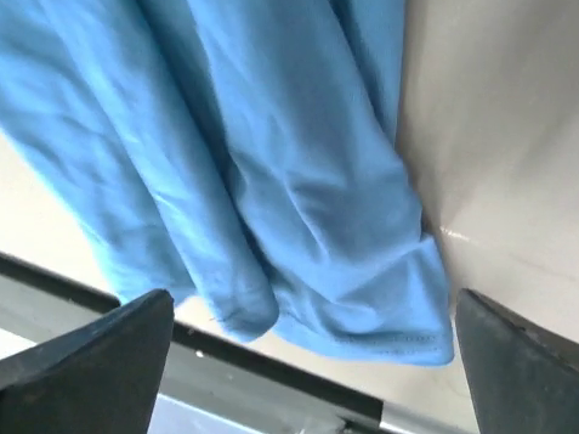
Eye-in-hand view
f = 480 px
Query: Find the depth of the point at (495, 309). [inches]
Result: Around 4.7 in
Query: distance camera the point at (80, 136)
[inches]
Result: Around 7.7 in
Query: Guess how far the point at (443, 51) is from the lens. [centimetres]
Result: Around 14.5 cm
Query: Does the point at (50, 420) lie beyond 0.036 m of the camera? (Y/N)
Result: Y
